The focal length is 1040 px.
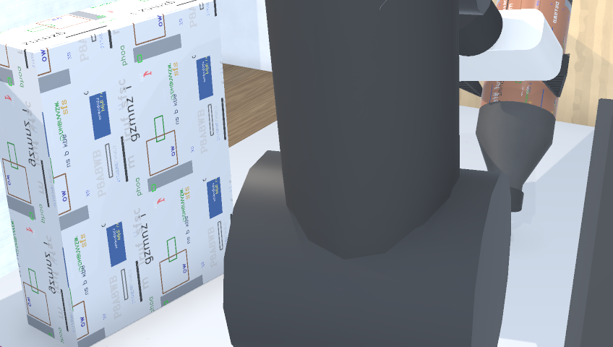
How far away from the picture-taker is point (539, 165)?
3.307ft

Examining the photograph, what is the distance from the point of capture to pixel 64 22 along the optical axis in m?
0.71

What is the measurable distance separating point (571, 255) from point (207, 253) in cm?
29.2

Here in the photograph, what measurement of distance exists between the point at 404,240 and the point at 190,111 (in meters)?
0.38

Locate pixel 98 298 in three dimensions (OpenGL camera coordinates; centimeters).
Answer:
(-14.7, -8.9, -73.7)

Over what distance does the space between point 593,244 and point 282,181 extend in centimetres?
24.0

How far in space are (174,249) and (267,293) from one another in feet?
1.19

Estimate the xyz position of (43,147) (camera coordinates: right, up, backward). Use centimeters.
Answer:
(-17.2, 1.7, -67.7)

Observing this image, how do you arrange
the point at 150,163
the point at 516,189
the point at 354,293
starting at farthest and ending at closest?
1. the point at 516,189
2. the point at 150,163
3. the point at 354,293

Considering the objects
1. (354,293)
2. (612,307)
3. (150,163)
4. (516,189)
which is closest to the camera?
(354,293)

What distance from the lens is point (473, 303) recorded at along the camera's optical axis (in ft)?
1.32

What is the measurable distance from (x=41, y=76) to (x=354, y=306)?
32.3cm

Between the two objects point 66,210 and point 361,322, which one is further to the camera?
point 66,210

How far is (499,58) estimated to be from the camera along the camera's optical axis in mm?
774

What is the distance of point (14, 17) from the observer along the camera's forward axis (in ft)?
4.17

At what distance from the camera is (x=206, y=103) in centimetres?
77.3

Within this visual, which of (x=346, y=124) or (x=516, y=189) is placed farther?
(x=516, y=189)

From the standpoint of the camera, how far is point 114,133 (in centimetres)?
71.2

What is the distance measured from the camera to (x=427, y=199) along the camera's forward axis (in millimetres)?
410

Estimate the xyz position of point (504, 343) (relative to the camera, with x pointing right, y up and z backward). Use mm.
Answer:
(138, -119, -724)

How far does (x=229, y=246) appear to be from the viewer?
43.4 centimetres

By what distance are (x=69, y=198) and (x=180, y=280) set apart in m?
0.14
